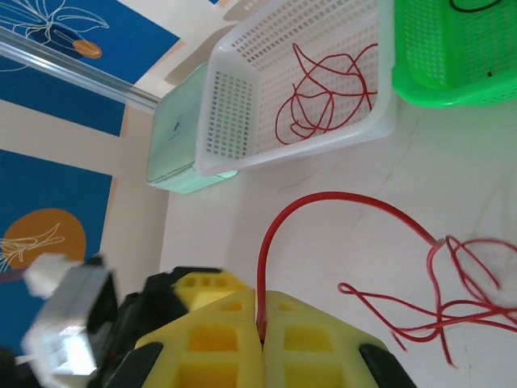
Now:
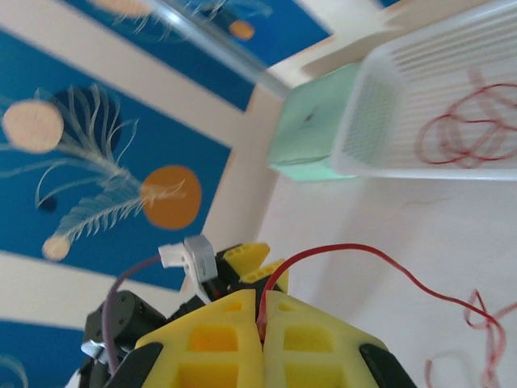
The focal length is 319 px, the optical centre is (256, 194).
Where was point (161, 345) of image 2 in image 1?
on the gripper
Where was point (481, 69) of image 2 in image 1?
[313, 45]
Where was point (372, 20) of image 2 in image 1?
[212, 17]
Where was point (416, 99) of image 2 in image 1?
[270, 86]
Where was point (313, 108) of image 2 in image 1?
[179, 116]
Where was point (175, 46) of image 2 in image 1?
[12, 77]
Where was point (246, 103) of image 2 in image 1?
[120, 127]
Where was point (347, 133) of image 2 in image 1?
[208, 133]
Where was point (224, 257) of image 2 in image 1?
moved
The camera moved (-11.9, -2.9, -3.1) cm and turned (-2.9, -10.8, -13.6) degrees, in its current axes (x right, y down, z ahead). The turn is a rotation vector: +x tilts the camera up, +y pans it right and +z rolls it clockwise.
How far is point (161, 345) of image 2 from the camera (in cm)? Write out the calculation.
Match in image 1: it moves with the camera, so can't triangulate
Estimated depth ≈ 6.3 cm
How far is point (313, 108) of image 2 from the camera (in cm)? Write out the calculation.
Match in image 1: (179, 116)
Lens distortion: small
Corrected for the turn = (179, 116) rotated by (2.9, 10.8, 13.6) degrees = (261, 92)
Parallax in x = 261 - 313 = -52 px
Pixels from centre = 261 - 256 = 5 px
Depth = (focal length * move right - pixels from centre * move ahead) / parallax = (319 * (-11.9) - 5 * (-3.1)) / (-52) = (-3796.1 - (-15.5)) / (-52) = -3780.6 / (-52) = 72.7 cm
